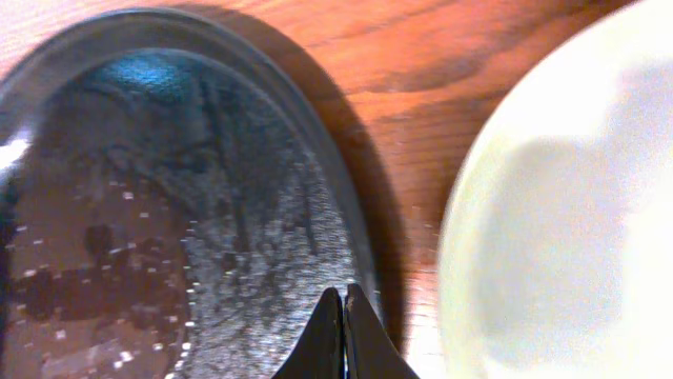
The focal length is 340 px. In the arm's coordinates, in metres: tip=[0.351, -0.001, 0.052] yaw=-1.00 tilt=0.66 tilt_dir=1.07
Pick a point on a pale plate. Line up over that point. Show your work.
Pale plate: pixel (569, 211)
Spot straight below the gripper: (382, 284)
Gap right in the image ≈ 0.073 m
Gap up in the image ≈ 0.032 m
Image right, in the arm's axes = (cos(yaw), sin(yaw)) = (cos(-1.00), sin(-1.00)) = (0.540, -0.841)
Image up, in the arm's axes = (-sin(yaw), cos(yaw)) = (0.841, 0.540)
Move = gap right × image right + gap up × image up = 0.073 × (0.540, -0.841) + 0.032 × (0.841, 0.540) = (0.066, -0.044) m
Target = tip + move = (0.351, -0.001) + (0.066, -0.044) = (0.417, -0.045) m
Distance to move = √(0.066² + (-0.044)²) = 0.079 m
Lined up to begin with (within 0.02 m)? 0.079 ≥ 0.02, so no
